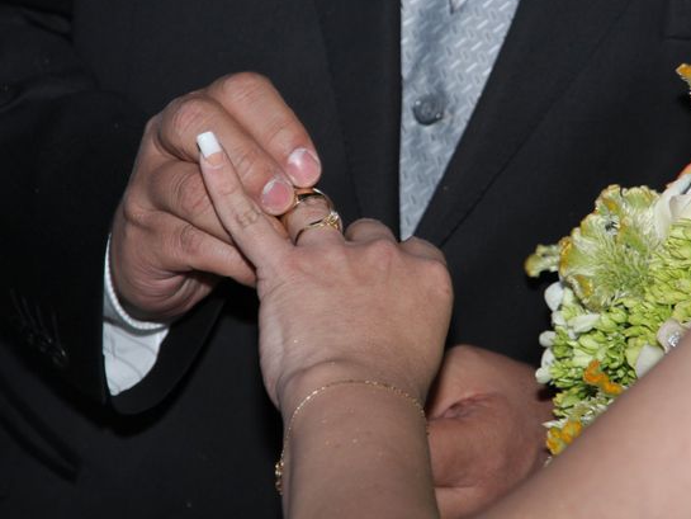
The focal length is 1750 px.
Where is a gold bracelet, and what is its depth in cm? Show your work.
Location: (334, 386)
Endpoints: (282, 442), (389, 383)
Span in pixels = √((389 - 282)² + (442 - 383)²) = 122 px
Physical span ≈ 4.5 cm
Distance = focal length · physical span / span in pixels = 1750 · 4.5 / 122 = 64.5 cm
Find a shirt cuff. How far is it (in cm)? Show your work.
Location: (127, 339)
Endpoints: (108, 239), (135, 385)
Span in pixels = √((135 - 108)² + (385 - 239)²) = 148 px
Physical span ≈ 7.2 cm
Distance = focal length · physical span / span in pixels = 1750 · 7.2 / 148 = 85.1 cm
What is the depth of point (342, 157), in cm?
82.8
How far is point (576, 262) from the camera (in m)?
0.672
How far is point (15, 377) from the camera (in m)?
0.903
